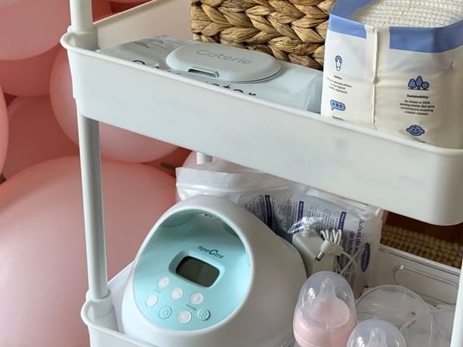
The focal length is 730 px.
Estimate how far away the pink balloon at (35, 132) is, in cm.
120.5
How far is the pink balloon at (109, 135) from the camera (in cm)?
110.8
